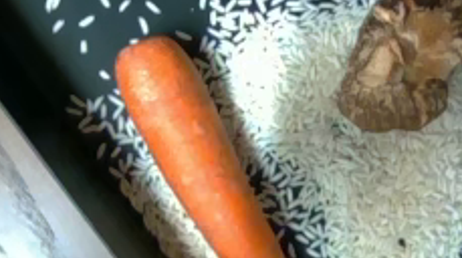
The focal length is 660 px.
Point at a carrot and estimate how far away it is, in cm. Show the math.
Pixel: (164, 89)
Edge pixels: (190, 217), (248, 188)
Apparent size = √((248 − 190)² + (217 − 188)²) = 65 px
Actual size ≈ 2.3 cm
Distance = focal length × actual size ÷ apparent size = 660 × 2.3 ÷ 65 = 23.4 cm
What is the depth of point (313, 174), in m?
0.263
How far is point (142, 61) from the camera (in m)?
0.226
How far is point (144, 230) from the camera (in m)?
0.257
